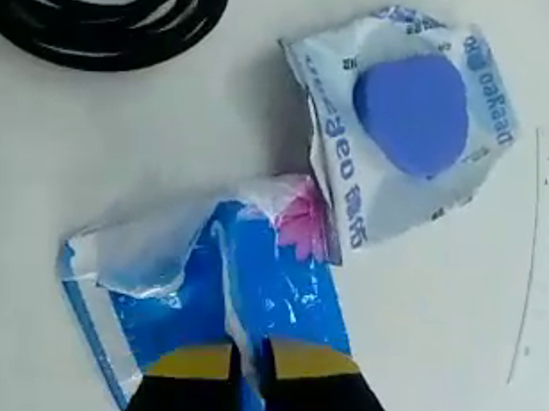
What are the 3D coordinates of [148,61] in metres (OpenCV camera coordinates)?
(-0.048, -0.055, 0.130)

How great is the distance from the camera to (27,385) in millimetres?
108

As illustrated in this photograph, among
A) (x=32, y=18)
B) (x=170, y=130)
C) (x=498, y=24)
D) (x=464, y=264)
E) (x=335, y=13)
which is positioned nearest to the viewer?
(x=32, y=18)

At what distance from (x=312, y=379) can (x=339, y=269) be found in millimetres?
101

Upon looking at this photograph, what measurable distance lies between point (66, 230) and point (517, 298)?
382mm

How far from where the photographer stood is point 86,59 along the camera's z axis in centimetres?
11.6

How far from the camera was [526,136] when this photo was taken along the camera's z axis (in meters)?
0.335

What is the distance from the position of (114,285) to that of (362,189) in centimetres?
11.6

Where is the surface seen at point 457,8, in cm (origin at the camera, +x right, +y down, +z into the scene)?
(16.6, -17.2, 27.3)

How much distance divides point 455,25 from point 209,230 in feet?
0.901

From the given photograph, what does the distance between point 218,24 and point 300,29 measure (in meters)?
0.046

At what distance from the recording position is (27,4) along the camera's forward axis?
0.100 metres

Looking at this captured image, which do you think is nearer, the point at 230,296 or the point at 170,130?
the point at 230,296

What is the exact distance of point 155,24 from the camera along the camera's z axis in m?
0.132

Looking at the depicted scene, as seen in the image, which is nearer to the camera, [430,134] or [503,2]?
[430,134]

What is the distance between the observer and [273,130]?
0.550 feet

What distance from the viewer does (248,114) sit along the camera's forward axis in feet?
0.528

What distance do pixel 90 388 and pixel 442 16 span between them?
0.335 meters

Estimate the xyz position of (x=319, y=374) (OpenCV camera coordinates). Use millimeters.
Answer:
(12, 44, 91)

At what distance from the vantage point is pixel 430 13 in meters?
0.246

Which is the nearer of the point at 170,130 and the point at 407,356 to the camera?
the point at 170,130

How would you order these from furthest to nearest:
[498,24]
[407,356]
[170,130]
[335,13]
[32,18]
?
[498,24]
[407,356]
[335,13]
[170,130]
[32,18]

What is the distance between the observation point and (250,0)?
163mm
